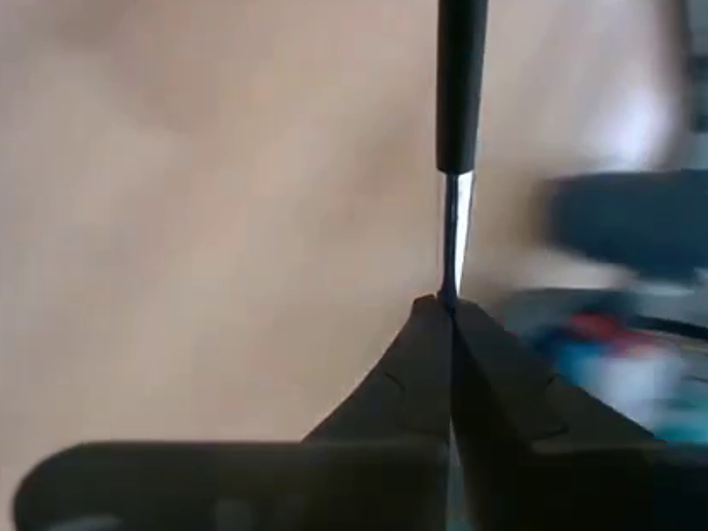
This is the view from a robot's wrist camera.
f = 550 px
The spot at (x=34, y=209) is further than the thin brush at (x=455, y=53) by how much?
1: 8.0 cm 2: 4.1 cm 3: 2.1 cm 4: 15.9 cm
1
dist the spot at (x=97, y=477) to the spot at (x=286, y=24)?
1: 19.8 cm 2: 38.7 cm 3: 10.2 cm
1
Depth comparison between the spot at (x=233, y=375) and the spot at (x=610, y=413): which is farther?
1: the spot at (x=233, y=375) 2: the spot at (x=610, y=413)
1
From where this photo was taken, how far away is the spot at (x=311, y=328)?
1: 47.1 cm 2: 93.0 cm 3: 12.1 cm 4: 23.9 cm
4
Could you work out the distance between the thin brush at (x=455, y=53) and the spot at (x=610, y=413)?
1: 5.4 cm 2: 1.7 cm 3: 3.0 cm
1
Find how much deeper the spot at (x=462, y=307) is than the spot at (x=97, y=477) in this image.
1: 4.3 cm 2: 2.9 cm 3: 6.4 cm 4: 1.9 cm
3
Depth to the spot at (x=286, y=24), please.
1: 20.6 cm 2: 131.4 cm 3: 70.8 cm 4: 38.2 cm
1
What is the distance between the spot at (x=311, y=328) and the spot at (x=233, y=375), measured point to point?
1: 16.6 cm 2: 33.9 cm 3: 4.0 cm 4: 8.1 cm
3
